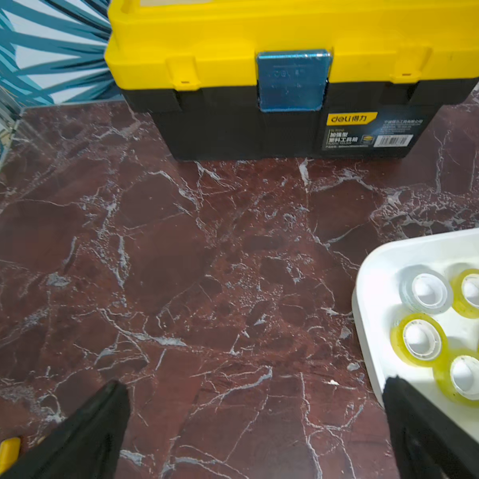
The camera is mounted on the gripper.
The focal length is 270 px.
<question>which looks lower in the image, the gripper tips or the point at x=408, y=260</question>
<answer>the gripper tips</answer>
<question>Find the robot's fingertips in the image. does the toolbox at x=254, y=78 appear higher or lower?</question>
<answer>higher</answer>
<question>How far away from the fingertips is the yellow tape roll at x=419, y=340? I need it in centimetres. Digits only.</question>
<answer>26.4</answer>
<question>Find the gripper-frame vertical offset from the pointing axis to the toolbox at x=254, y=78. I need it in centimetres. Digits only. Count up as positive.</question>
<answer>10.0</answer>
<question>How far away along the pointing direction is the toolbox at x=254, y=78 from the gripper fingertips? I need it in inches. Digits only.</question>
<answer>8.9</answer>
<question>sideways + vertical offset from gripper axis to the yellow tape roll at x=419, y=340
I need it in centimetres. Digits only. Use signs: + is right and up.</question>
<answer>17.5, -13.1</answer>
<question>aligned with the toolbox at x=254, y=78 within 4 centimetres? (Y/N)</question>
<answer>N</answer>
